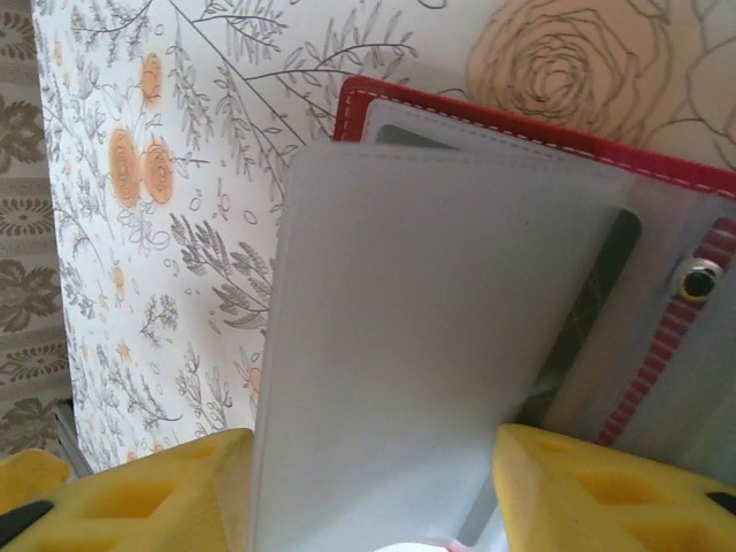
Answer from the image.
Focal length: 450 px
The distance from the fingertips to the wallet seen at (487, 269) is 1.8 in.
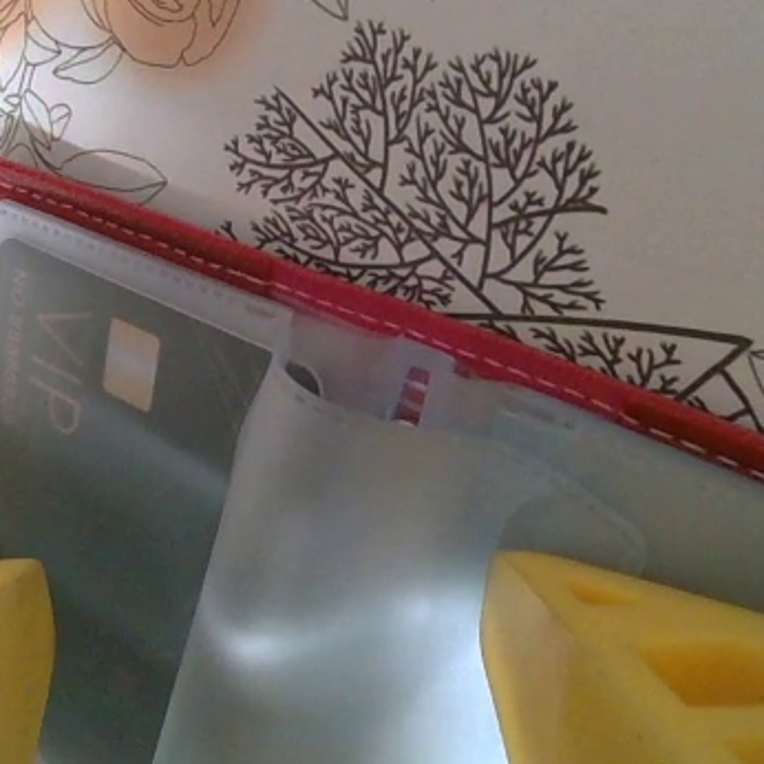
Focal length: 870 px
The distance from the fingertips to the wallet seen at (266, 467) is 0.5 in.
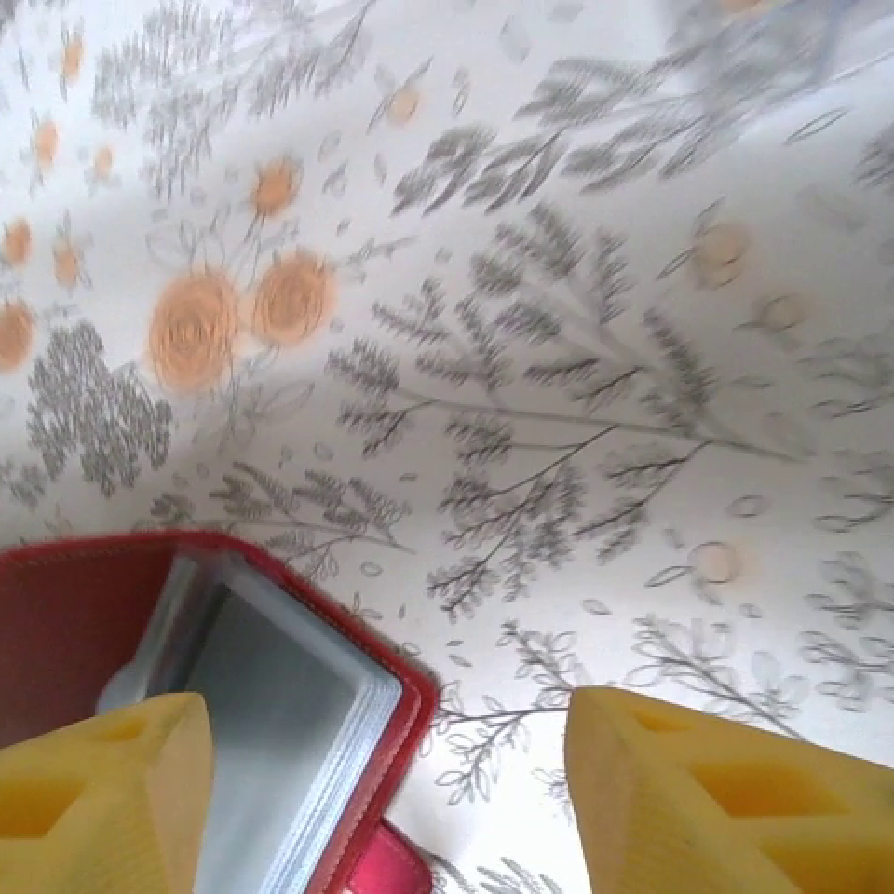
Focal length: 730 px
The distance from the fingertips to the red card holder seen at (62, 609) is 4.3 in.
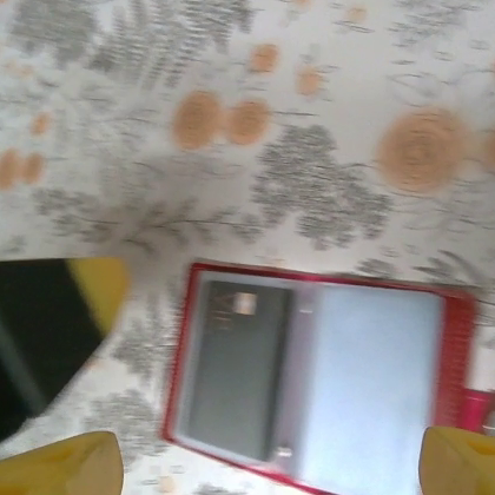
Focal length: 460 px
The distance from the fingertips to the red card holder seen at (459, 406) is 5.1 in.
